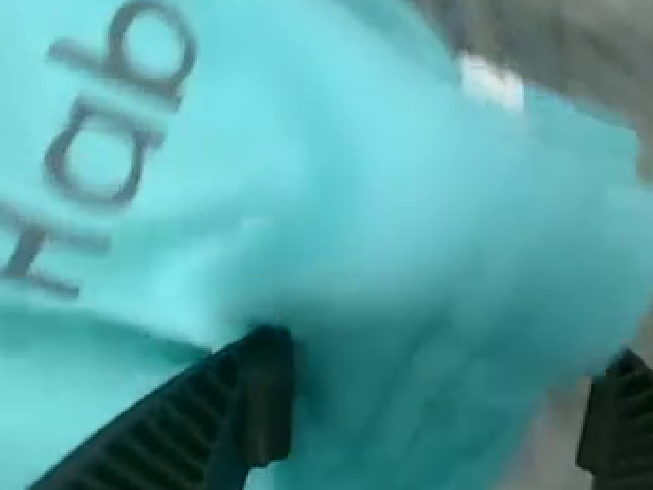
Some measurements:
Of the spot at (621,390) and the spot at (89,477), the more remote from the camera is the spot at (621,390).
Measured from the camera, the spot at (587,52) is 13.7 centimetres away.
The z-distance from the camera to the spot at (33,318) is 13.3 centimetres.
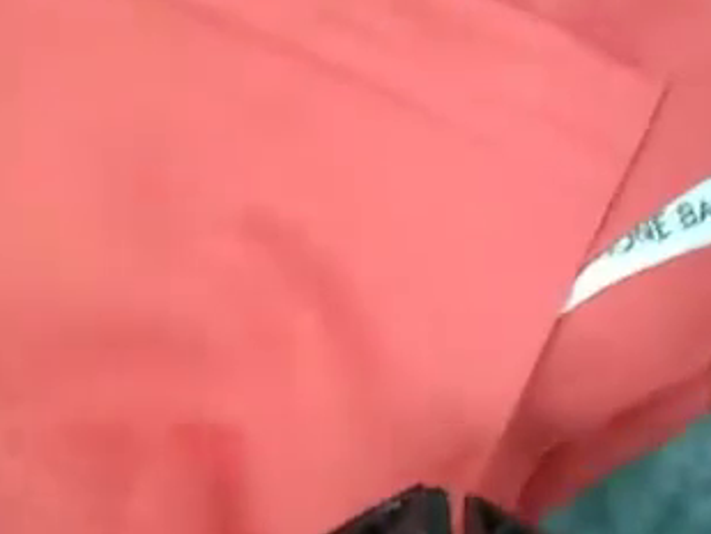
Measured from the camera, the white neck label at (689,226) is 16.4 centimetres away.
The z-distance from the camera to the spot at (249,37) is 16.0 centimetres.
